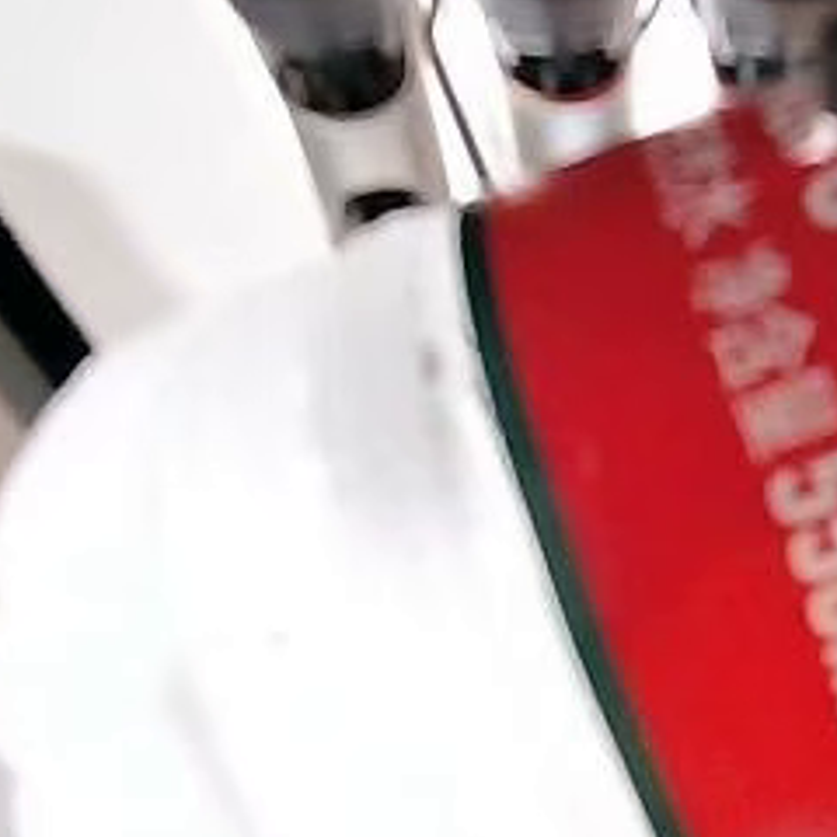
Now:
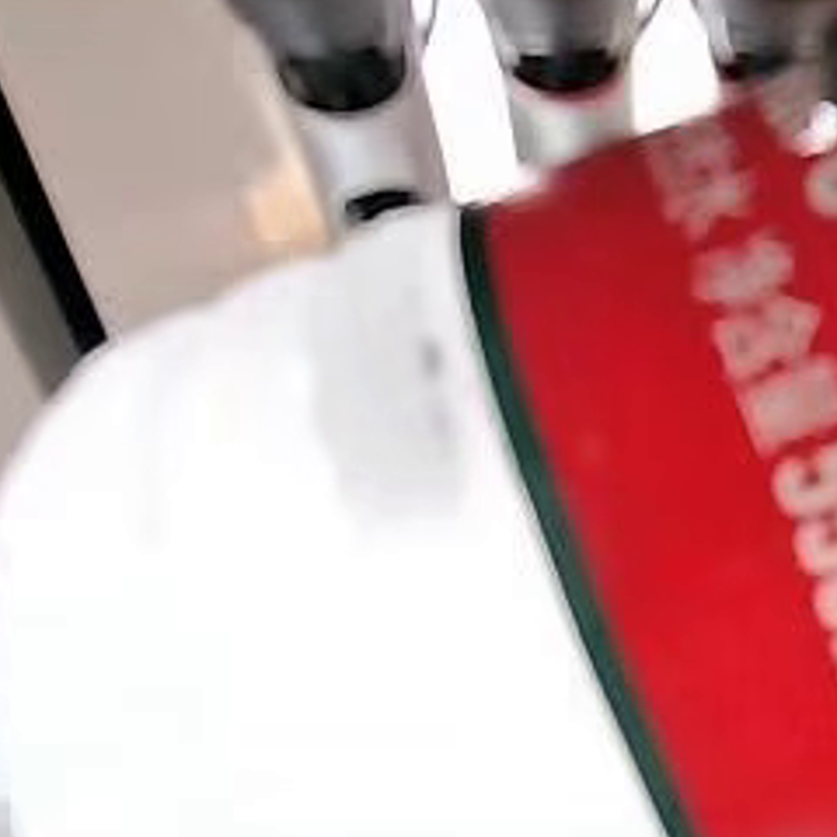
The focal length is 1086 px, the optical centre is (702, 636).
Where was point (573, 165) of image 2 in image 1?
on the gripper
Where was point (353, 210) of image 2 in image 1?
on the gripper
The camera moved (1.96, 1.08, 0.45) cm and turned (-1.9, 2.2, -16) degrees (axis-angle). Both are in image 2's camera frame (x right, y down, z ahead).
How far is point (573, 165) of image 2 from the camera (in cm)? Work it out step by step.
Match in image 1: it moves with the camera, so can't triangulate
Depth by eye ≈ 8.8 cm
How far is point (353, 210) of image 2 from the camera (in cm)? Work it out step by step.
Match in image 1: it moves with the camera, so can't triangulate
Depth by eye ≈ 12.4 cm
